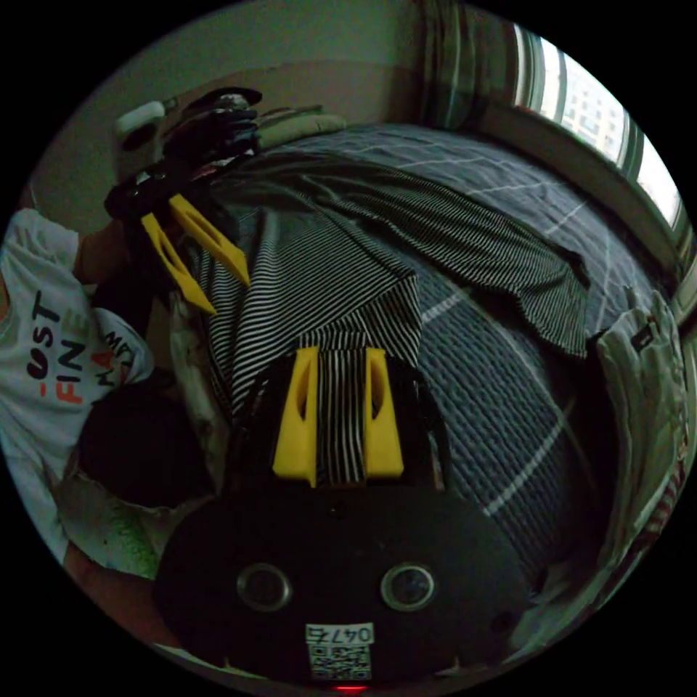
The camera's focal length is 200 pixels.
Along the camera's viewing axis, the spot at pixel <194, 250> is thirty-four centimetres out.
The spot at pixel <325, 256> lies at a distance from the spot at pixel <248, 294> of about fifteen centimetres.
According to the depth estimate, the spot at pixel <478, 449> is twenty centimetres from the camera.
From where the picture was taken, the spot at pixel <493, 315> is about twenty-eight centimetres away.
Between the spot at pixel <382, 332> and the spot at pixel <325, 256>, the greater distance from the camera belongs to the spot at pixel <325, 256>.
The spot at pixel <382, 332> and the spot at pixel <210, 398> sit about twenty-seven centimetres from each other.
